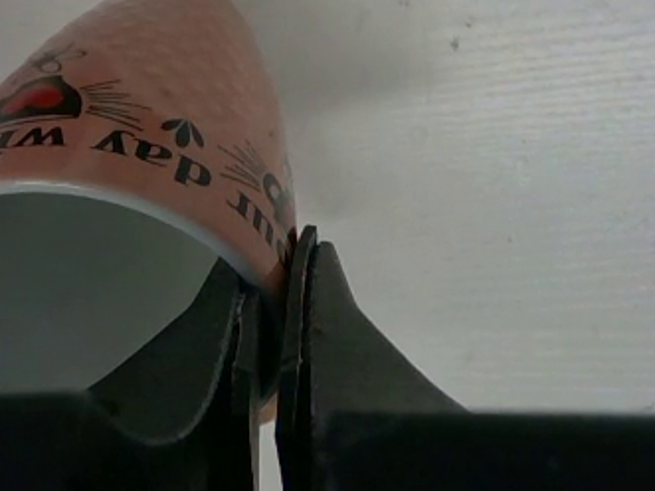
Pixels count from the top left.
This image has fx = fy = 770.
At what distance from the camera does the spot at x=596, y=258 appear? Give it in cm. 23.3
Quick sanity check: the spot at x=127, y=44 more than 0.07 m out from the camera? Yes.
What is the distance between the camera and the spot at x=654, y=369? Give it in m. 0.251
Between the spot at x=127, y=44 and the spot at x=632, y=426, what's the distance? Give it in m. 0.125
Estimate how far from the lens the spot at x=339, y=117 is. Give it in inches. 8.6
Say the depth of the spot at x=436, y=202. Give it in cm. 22.8
